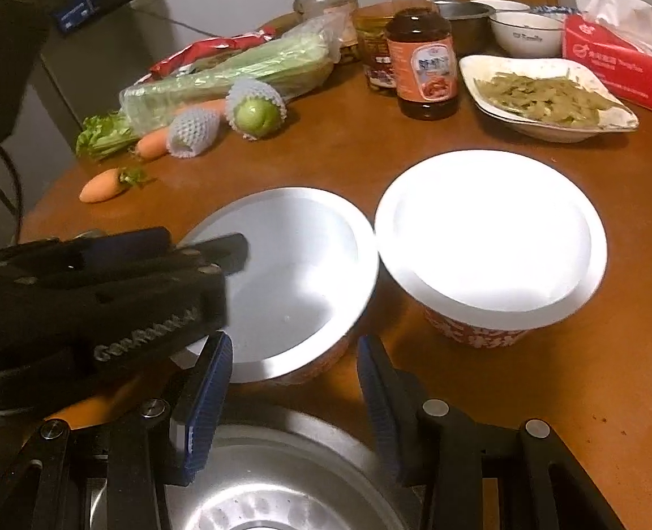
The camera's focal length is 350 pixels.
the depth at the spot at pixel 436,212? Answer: Approx. 17.6 centimetres.
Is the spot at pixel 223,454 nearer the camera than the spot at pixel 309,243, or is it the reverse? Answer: The spot at pixel 223,454.
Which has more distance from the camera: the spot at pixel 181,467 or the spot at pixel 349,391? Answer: The spot at pixel 349,391.
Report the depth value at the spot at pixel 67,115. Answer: Approx. 70.5 centimetres.
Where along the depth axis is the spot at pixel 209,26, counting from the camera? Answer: Approx. 107.4 centimetres.
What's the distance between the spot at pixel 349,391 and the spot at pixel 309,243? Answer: Approx. 8.0 centimetres.
